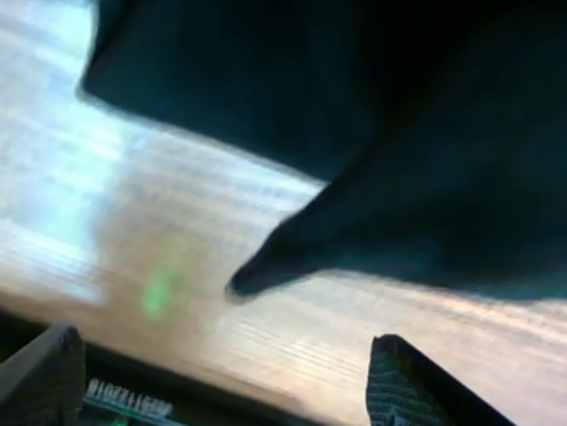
1. Gripper pointing at the dark fabric @ (454,35) with under 4.6 cm of offset from its axis?
(A) Yes (B) No
B
2. How far ahead along the tool axis is the dark fabric @ (454,35) from the TCP?
(A) 8 cm (B) 5 cm (C) 14 cm (D) 23 cm
B
